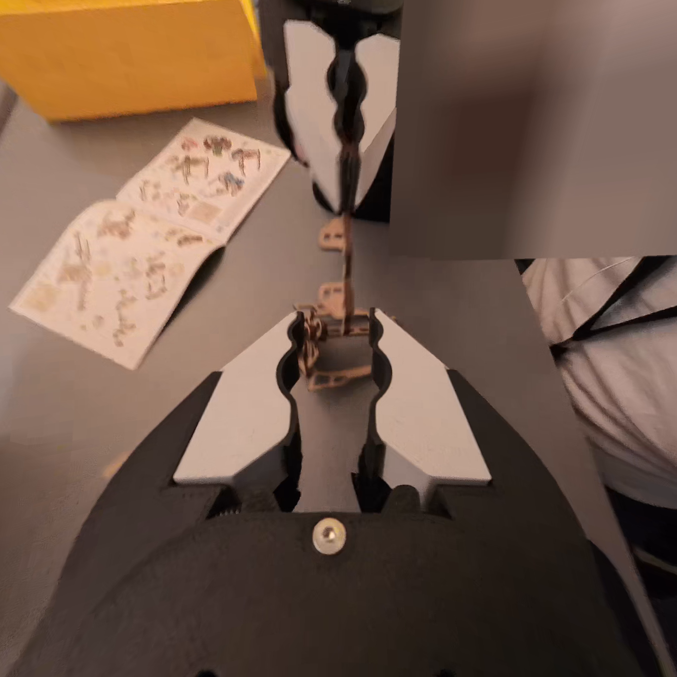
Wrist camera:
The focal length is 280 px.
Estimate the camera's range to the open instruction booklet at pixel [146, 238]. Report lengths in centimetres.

28.4 centimetres

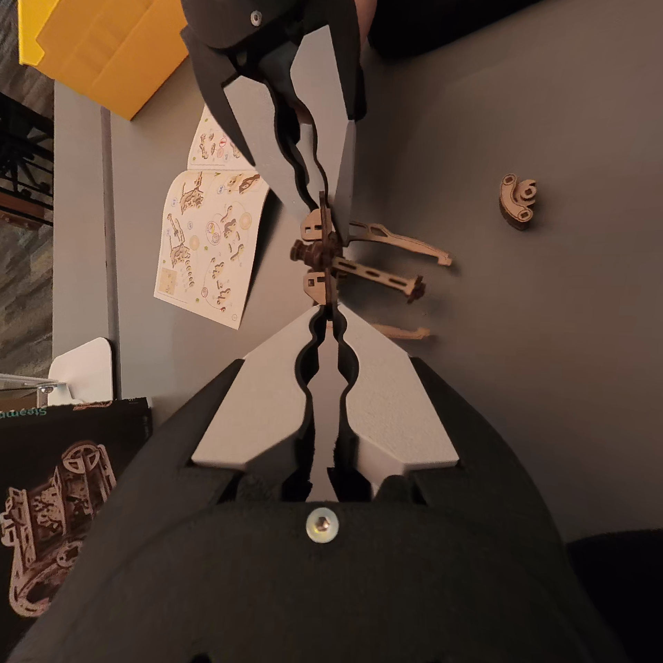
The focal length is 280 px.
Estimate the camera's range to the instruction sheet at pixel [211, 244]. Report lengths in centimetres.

27.6 centimetres

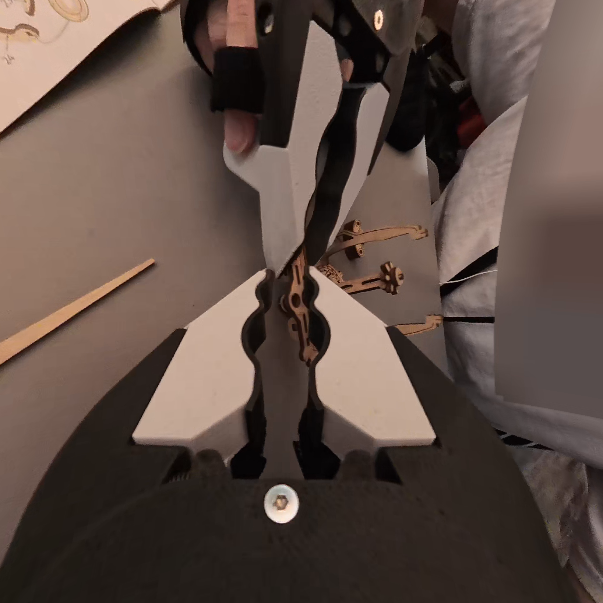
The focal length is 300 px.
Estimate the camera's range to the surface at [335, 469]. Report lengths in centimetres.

20.3 centimetres

